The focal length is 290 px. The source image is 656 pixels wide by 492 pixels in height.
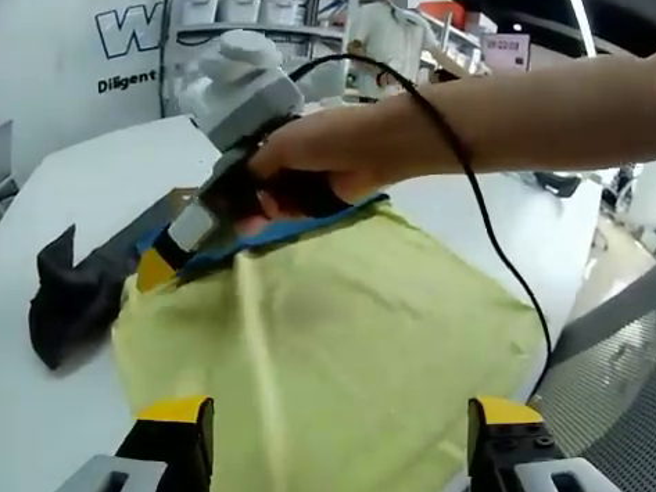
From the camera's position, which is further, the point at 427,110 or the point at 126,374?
the point at 126,374

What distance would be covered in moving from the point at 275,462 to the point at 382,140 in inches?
7.45

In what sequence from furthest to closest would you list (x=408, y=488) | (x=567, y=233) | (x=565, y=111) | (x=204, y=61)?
(x=567, y=233)
(x=204, y=61)
(x=408, y=488)
(x=565, y=111)

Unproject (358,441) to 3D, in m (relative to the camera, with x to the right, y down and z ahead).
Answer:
(0.017, 0.116, 0.147)

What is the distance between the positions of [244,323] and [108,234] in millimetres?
238

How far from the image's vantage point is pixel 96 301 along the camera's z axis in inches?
7.24

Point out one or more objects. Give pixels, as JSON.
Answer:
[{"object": "white tabletop", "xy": [54, 204]}]

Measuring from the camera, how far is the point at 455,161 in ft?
0.484

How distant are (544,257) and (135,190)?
0.640 metres

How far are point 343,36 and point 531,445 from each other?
2.741 meters

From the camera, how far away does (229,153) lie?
169 millimetres

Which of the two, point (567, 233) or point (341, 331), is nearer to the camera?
point (341, 331)

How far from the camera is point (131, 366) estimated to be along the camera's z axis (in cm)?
16.5

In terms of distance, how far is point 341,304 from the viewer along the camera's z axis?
24.0cm

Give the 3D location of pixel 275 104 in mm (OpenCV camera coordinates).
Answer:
(-32, -85, 160)

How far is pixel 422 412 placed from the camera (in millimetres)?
164

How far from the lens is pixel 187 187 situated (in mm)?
390

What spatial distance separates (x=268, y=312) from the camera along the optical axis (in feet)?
0.735
